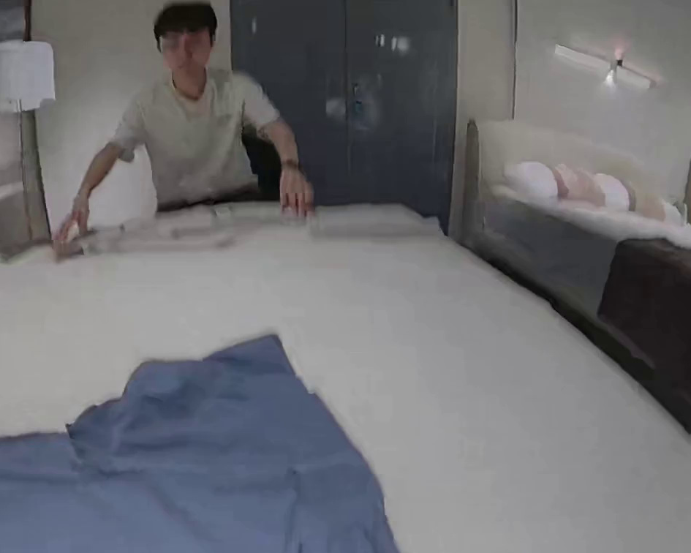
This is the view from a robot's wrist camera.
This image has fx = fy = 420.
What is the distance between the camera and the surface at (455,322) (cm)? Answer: 50.3 centimeters
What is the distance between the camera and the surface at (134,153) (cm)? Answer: 134.7 centimeters
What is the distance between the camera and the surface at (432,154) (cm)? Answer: 281.0 centimeters
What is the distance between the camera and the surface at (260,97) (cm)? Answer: 138.3 centimeters
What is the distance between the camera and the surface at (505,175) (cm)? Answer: 262.1 centimeters
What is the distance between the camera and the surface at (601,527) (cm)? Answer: 20.7 centimeters
